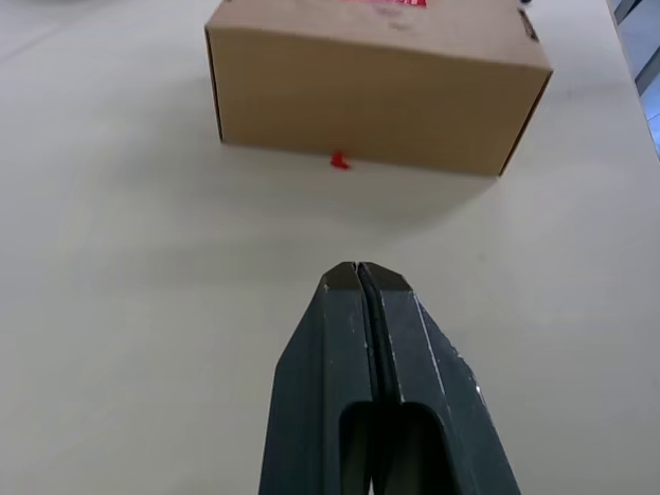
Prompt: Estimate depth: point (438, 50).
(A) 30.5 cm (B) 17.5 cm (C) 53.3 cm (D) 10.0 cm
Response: B

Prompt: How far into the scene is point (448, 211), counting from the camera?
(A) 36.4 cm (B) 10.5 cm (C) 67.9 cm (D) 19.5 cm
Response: D

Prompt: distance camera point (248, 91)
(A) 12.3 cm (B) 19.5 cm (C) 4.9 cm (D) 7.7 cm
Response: B

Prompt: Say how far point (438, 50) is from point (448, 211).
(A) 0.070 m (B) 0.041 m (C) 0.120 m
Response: A

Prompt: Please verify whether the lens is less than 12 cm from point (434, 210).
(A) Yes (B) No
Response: B

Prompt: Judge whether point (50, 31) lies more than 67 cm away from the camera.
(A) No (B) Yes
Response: A

